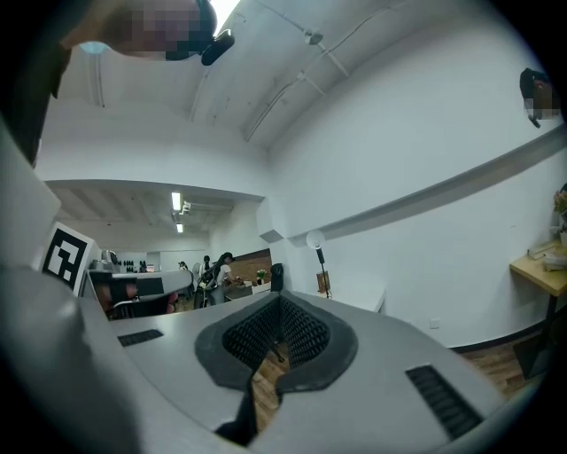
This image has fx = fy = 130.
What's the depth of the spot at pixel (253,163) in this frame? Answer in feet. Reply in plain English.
About 6.4 ft from the camera.

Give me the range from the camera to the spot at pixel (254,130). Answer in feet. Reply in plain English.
5.8 ft or so.

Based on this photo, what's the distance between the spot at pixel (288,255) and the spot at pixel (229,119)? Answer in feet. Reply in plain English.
They're about 7.3 ft apart.

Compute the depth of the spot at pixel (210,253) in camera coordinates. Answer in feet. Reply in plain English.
20.3 ft or so.

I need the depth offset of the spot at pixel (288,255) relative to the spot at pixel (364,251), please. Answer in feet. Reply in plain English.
1.9 ft behind.

